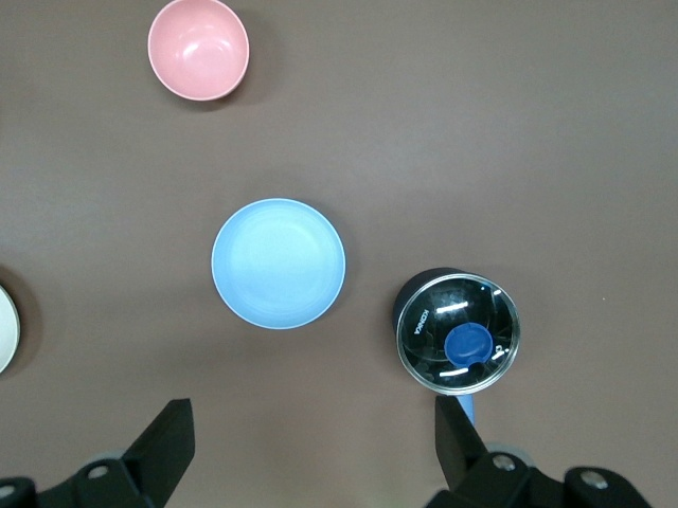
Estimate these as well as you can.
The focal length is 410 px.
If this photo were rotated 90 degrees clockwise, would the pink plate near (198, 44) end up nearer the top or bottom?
Top
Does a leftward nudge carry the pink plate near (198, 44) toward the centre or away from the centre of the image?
Away from the centre
